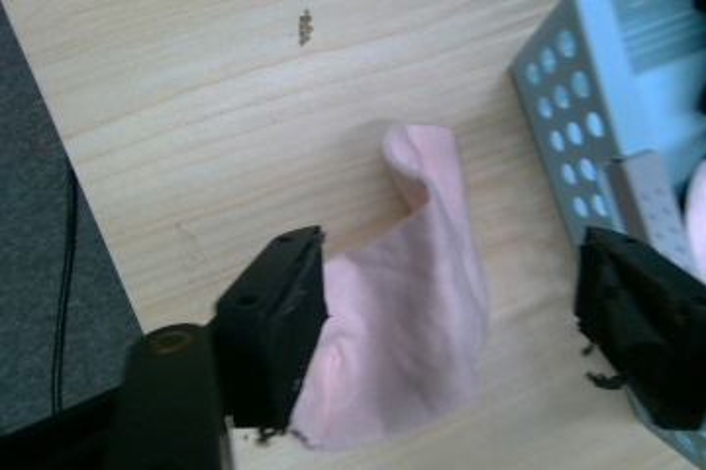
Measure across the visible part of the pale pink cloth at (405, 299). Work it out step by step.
Physical size ≈ 14.6 cm
Endpoints: (375, 440), (442, 128)
Size in the image = √((442 − 375)² + (440 − 128)²) = 319 px
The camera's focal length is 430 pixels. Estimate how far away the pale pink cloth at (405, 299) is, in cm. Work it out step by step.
Distance = focal length × physical size / size in the image = 430 × 14.6 / 319 = 19.7 cm
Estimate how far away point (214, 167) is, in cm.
18.3
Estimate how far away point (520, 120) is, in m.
0.202
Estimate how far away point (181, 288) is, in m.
0.182
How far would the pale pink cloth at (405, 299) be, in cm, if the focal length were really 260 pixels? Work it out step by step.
Distance = focal length × physical size / size in the image = 260 × 14.6 / 319 = 11.9 cm
